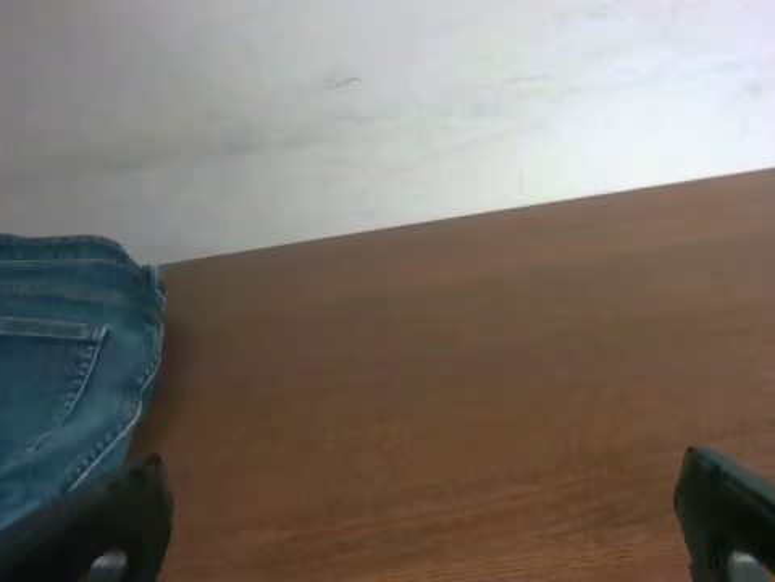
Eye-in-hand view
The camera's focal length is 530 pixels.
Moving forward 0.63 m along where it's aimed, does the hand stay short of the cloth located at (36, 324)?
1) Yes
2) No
2

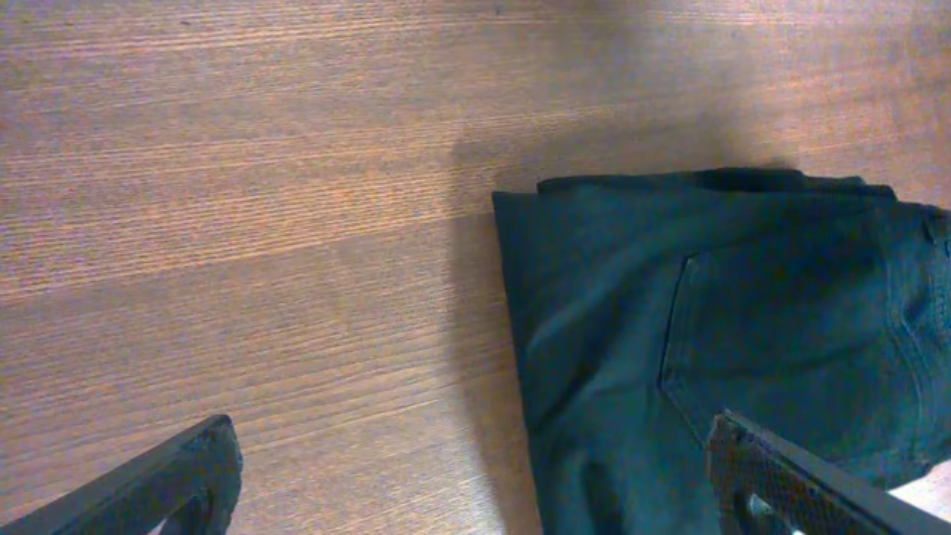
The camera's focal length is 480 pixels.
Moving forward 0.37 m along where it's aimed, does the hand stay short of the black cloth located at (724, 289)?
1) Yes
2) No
2

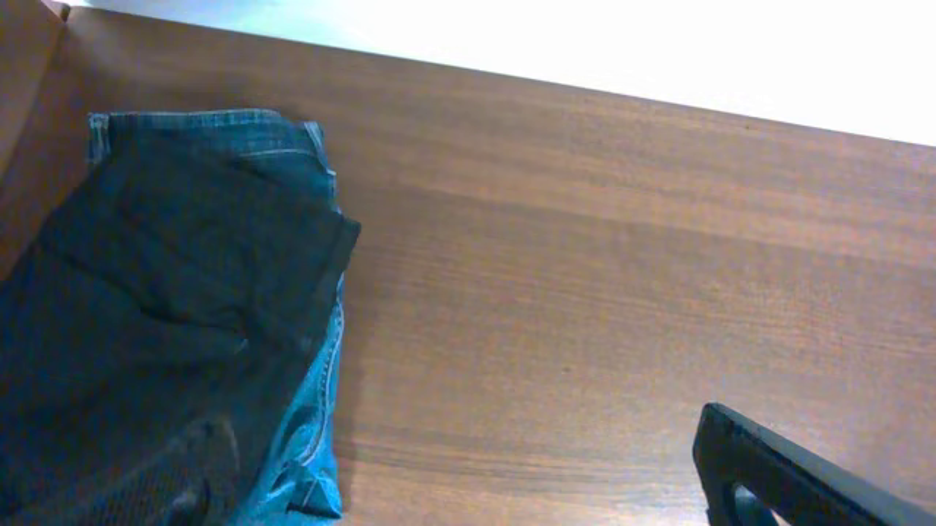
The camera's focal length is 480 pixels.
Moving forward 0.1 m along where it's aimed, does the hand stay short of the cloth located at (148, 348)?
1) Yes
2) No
1

